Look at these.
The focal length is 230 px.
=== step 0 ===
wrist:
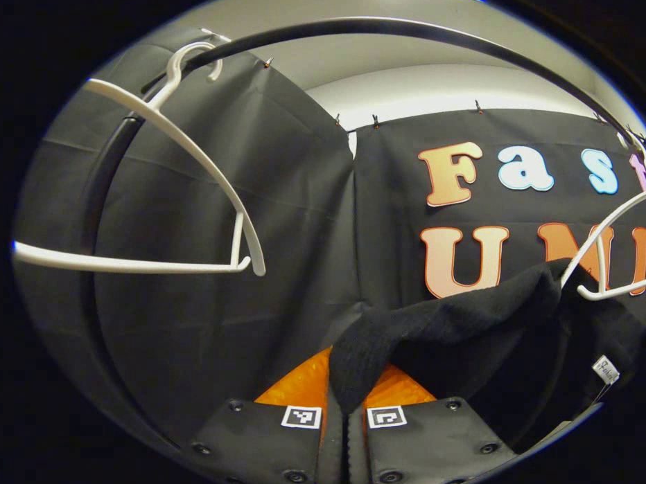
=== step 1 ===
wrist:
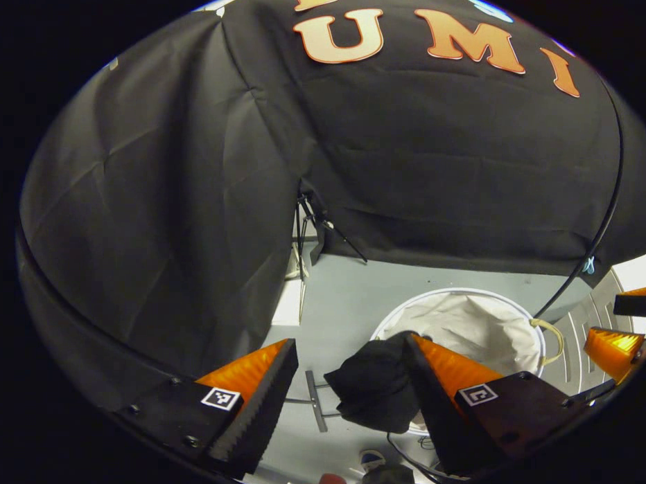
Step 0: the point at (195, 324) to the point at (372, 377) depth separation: 343 millimetres
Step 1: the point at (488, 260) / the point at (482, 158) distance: 486 millimetres
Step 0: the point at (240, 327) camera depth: 541 millimetres
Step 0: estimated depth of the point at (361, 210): 992 millimetres
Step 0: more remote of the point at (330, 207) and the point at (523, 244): the point at (330, 207)
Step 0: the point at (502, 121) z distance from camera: 575 millimetres
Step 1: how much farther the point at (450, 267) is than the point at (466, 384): 718 millimetres
